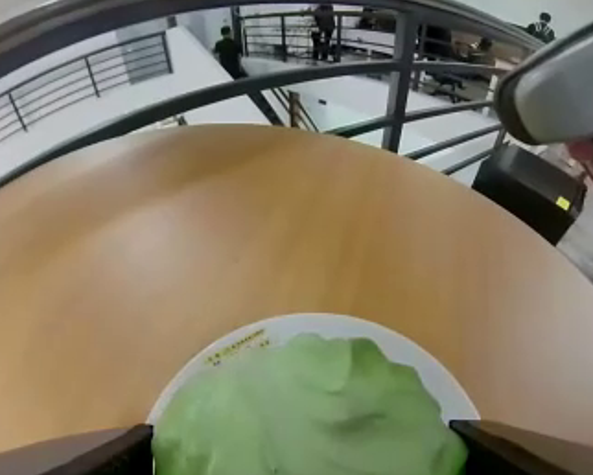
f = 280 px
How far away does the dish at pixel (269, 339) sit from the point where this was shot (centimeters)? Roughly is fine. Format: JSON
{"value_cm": 14}
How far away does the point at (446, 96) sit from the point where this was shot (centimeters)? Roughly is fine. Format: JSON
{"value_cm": 295}
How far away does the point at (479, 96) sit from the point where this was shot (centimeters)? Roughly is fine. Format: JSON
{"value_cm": 266}
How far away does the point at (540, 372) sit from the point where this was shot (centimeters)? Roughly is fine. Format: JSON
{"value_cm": 11}
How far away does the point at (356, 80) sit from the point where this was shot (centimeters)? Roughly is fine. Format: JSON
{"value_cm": 397}
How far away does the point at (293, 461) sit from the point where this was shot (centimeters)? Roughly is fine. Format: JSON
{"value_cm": 6}
